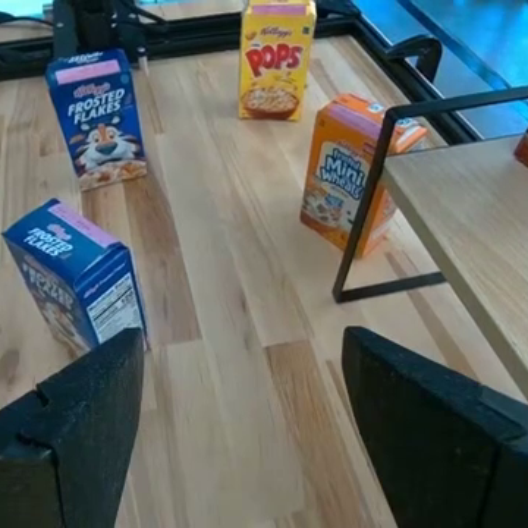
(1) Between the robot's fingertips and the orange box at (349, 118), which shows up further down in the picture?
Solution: The robot's fingertips
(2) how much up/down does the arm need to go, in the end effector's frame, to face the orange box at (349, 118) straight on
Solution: Up: 3.4 centimetres
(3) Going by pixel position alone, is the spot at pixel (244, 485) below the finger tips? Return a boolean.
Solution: True
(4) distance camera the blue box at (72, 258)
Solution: 27.6 centimetres
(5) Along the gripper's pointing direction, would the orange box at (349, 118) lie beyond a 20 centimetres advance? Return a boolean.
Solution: True
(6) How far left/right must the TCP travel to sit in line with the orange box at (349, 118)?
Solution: Right: 9.8 centimetres
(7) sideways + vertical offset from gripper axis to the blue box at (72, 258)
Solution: Left: 8.7 centimetres / down: 3.8 centimetres
